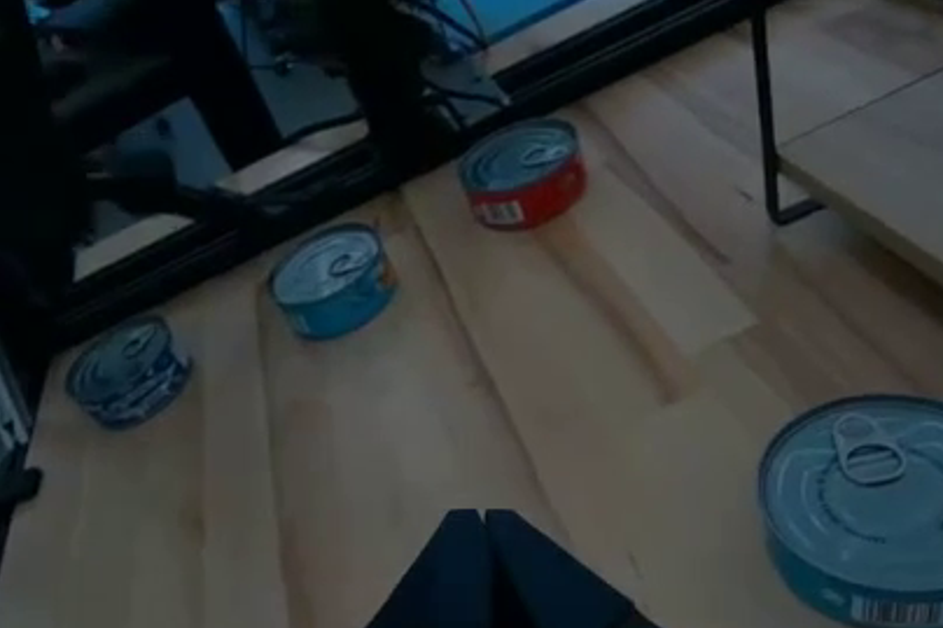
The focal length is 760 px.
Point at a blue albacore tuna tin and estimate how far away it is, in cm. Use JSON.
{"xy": [902, 507], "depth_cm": 26.3}
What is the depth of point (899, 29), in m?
0.51
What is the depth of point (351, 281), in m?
0.50
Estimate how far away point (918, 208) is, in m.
0.33
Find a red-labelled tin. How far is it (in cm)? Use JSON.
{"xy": [524, 173], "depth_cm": 51.2}
